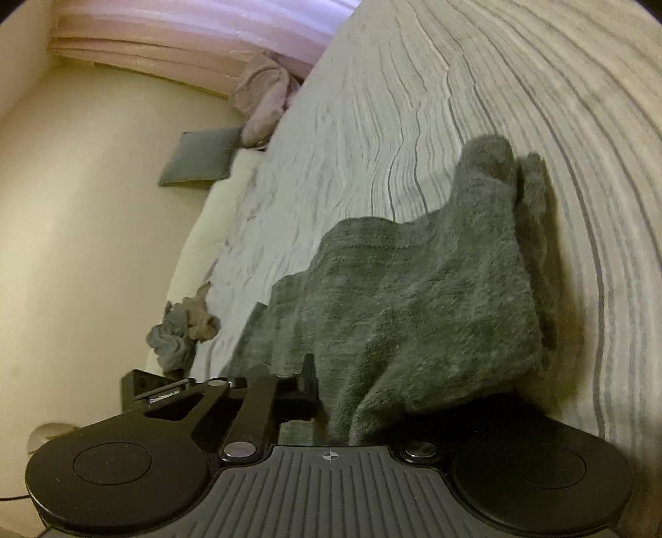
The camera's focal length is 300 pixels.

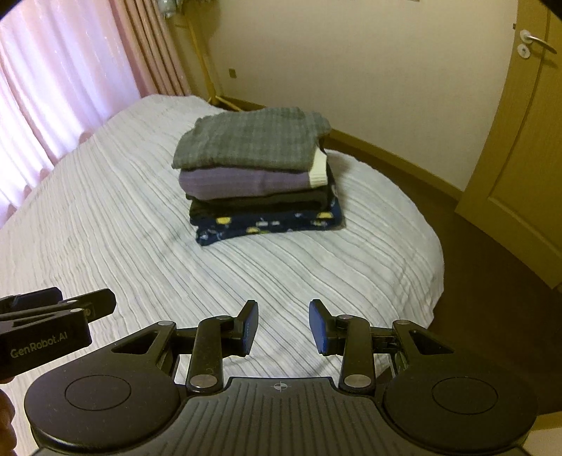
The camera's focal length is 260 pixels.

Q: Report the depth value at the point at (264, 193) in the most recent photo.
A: ~0.495 m
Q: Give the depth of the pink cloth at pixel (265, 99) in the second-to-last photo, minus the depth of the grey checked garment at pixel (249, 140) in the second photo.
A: 0.777 m
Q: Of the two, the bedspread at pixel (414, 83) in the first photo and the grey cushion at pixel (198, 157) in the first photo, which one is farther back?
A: the grey cushion
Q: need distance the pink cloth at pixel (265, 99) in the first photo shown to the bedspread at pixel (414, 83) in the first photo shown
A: ~1.279 m
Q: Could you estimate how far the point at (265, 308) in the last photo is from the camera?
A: ~0.468 m
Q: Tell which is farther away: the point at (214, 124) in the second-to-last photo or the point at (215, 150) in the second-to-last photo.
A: the point at (214, 124) in the second-to-last photo
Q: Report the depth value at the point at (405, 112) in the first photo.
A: ~0.263 m
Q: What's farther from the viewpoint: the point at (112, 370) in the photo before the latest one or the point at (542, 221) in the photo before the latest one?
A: the point at (112, 370) in the photo before the latest one
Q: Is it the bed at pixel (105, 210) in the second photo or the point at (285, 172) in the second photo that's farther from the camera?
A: the bed at pixel (105, 210) in the second photo
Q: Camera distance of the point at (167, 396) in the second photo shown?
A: ~0.048 m
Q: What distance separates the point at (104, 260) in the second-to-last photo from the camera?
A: ~1.187 m
